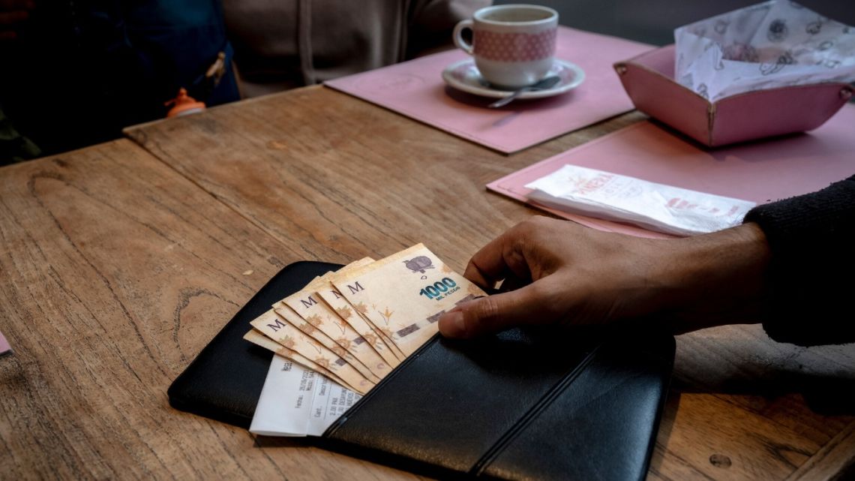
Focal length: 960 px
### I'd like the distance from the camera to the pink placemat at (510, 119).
It's about 762 millimeters away.

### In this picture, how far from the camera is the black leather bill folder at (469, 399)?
Somewhere near 443 millimeters.

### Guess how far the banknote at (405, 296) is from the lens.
512 millimeters.

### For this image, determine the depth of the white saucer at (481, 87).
Close to 810 millimeters.

